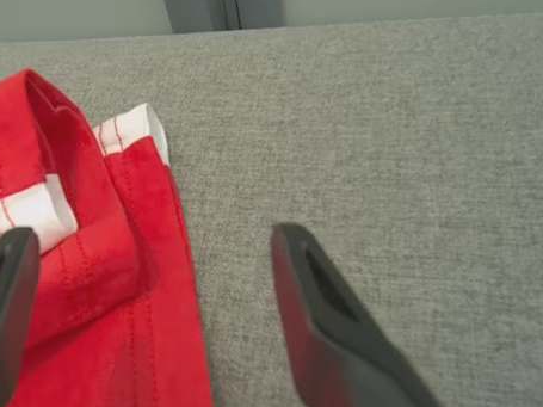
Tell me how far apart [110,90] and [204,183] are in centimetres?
6.4

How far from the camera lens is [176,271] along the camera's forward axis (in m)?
0.160

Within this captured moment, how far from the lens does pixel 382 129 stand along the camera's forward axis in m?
0.186

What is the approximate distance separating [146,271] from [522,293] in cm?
9.1

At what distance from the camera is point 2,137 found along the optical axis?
0.518 ft

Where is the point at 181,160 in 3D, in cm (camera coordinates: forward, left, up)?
(18.4, 2.8, 1.4)

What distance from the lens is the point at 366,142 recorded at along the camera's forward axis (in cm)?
18.3

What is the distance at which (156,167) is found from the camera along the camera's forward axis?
0.585ft

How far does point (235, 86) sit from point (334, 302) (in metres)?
0.128

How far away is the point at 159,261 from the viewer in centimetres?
16.1

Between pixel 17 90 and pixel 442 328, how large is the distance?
0.427 ft

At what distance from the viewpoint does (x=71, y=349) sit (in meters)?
0.148

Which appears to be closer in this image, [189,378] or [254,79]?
[189,378]

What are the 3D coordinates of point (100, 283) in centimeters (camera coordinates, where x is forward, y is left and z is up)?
(14.5, 4.3, -2.0)

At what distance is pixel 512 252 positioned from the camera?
0.160 m

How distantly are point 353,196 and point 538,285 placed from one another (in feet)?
0.155

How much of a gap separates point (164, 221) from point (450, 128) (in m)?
0.086

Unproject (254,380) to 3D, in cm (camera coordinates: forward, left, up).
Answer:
(14.2, 0.4, -4.2)

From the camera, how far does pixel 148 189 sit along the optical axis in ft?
0.573
